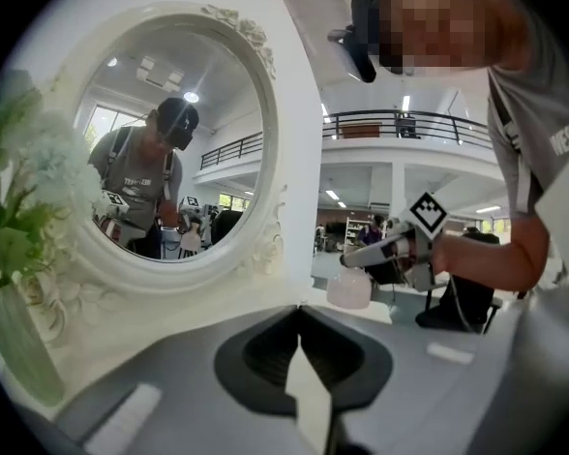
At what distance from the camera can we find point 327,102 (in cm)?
351.4

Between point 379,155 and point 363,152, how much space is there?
0.996 ft

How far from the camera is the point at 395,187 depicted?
207.2cm

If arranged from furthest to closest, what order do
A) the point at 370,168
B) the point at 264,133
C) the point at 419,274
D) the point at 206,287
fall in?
1. the point at 370,168
2. the point at 264,133
3. the point at 206,287
4. the point at 419,274

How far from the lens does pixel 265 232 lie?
0.432 meters

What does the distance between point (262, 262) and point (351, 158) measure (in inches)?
107.18

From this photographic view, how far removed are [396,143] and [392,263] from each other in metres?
2.940

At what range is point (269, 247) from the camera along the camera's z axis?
0.443m

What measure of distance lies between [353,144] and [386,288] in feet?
9.003

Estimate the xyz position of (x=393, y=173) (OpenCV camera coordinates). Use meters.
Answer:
(1.881, -0.962, 2.075)

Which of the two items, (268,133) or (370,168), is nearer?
(268,133)

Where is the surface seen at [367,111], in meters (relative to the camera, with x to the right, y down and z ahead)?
(1.735, -2.534, 2.385)

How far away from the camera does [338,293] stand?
0.211 metres

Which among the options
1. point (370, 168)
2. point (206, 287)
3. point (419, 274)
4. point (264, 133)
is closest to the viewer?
point (419, 274)

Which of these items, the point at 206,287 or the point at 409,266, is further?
the point at 206,287

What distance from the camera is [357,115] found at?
2544 millimetres

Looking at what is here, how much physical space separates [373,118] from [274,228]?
3620mm

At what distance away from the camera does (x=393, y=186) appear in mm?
2085

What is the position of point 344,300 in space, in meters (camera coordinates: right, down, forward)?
(0.093, 0.116, 0.203)

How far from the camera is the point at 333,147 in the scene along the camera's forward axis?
2451 millimetres

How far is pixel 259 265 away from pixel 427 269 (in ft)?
1.316

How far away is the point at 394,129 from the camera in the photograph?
2225 millimetres

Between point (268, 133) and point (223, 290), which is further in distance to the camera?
point (268, 133)
